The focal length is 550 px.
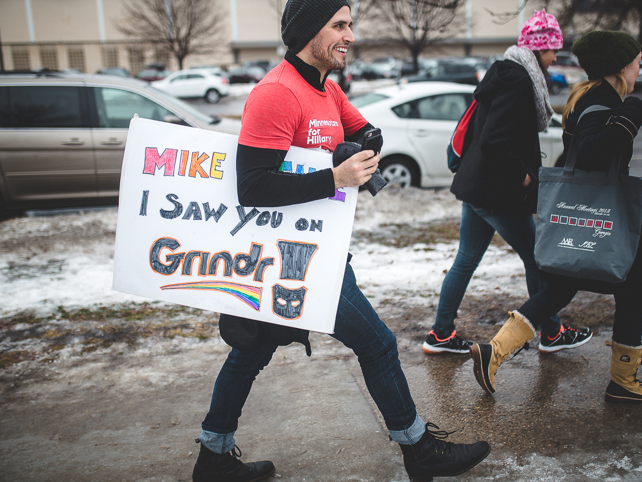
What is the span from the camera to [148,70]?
134 ft

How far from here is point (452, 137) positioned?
3.01m

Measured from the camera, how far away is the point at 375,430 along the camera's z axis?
2566mm

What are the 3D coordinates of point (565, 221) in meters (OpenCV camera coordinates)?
(1.11, -0.09, 2.45)

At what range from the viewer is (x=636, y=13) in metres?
25.1

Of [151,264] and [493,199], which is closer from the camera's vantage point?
[151,264]

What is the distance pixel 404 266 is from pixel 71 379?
275 centimetres

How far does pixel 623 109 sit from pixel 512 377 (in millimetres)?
1508

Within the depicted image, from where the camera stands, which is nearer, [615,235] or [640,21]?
[615,235]

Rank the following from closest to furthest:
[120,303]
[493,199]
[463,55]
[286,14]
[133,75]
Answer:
[286,14]
[493,199]
[120,303]
[133,75]
[463,55]

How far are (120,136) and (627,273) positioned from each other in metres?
5.92

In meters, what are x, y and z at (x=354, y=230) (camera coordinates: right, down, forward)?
(0.35, -0.11, 5.82)

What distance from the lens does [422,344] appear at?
341 centimetres

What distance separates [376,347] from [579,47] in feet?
5.85

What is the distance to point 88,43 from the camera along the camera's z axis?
156 ft

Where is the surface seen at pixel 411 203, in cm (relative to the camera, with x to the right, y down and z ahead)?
(113, -47, 676)

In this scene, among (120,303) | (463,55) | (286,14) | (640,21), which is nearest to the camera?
(286,14)

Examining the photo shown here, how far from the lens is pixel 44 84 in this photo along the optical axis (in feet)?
22.0

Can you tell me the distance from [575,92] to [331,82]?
132 cm

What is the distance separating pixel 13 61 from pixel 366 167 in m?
51.4

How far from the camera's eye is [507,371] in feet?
10.1

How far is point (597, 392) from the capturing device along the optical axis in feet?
9.22
